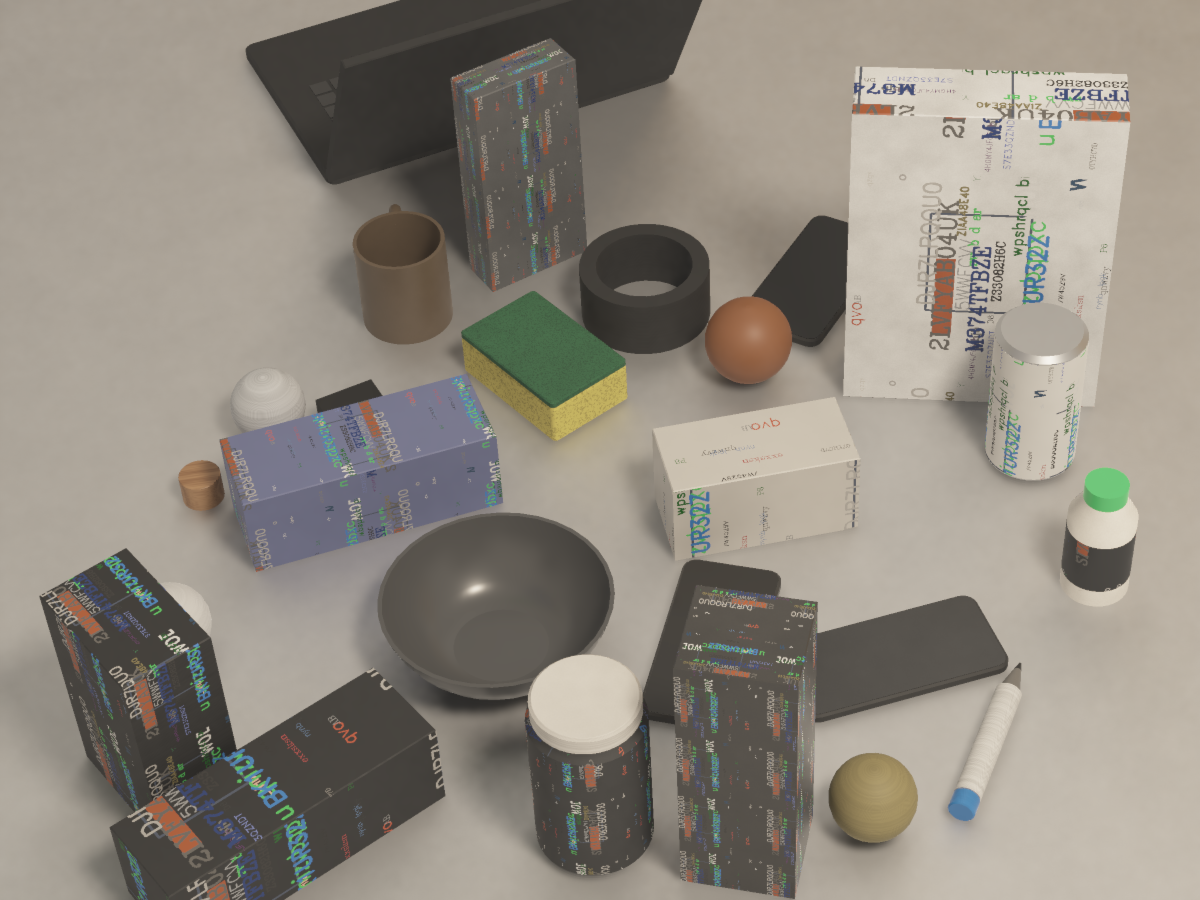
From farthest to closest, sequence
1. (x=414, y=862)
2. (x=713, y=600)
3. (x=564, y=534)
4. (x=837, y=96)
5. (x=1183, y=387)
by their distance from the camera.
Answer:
(x=837, y=96) > (x=1183, y=387) > (x=564, y=534) > (x=414, y=862) > (x=713, y=600)

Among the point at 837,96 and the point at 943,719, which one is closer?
the point at 943,719

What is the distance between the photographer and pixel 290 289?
2.01m

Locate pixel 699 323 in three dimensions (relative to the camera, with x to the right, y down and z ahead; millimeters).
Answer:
(78, -99, 1939)

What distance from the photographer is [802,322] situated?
1938 millimetres

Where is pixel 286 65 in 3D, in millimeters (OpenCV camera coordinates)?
(-281, -345, 2216)

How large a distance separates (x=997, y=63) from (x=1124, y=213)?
23.1 cm

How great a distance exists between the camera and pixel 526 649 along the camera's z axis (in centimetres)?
171.0

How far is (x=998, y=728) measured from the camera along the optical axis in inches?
63.95

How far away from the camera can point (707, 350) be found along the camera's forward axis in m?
1.88

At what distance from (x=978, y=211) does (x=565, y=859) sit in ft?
1.80

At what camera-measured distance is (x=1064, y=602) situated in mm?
1725

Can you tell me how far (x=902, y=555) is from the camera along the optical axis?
5.788 feet

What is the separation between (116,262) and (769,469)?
0.63 metres

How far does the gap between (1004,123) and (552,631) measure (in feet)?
1.54

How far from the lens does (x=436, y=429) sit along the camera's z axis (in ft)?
5.84

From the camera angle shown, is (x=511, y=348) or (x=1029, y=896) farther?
(x=511, y=348)

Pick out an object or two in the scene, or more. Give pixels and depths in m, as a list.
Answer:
- phone (811, 280): 1.974 m
